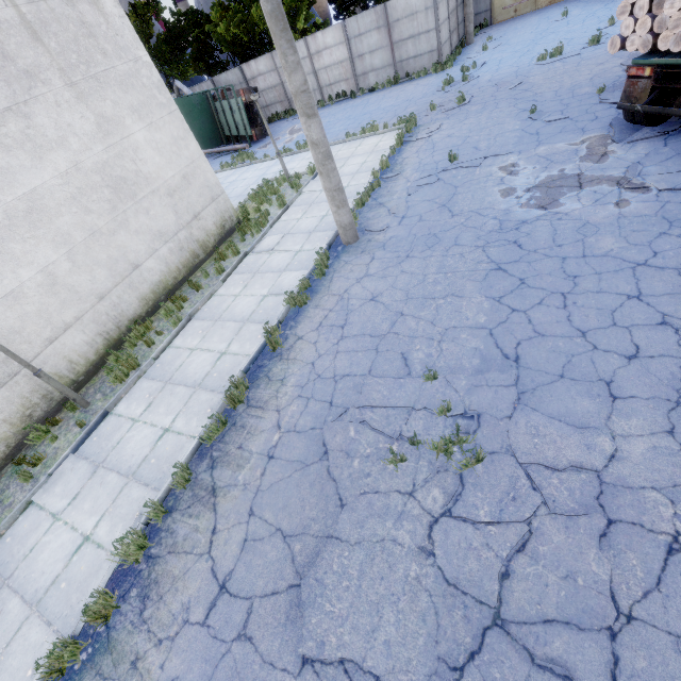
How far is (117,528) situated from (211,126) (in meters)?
27.7

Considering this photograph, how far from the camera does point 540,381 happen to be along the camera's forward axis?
4.94 metres

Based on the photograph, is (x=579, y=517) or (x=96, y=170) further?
(x=96, y=170)

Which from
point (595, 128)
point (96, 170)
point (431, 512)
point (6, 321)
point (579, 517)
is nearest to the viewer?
point (579, 517)

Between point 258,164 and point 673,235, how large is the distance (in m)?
18.1

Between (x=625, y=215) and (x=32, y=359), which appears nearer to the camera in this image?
(x=625, y=215)

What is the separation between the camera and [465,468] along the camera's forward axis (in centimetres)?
441

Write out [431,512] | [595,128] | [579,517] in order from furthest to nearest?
[595,128] → [431,512] → [579,517]

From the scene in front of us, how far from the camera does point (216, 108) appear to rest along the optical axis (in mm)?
23828

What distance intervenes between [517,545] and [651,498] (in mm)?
1497

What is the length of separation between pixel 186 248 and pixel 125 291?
2.50m

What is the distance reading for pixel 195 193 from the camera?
1127 centimetres

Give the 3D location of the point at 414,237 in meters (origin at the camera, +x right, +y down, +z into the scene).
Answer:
(1.87, -2.60, 8.62)

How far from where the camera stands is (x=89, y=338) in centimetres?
883

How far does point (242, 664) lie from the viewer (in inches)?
149

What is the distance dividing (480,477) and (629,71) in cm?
1036

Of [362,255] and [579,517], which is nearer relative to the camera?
[579,517]

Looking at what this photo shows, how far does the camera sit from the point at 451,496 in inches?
167

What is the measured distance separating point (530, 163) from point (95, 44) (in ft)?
38.2

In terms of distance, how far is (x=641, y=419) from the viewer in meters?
4.19

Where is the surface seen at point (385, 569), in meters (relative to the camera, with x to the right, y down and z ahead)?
(0.52, 2.66, 3.94)

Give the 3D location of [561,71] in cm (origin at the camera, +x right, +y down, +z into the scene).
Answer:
(872, -1062, 1345)

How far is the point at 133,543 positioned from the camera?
497 cm
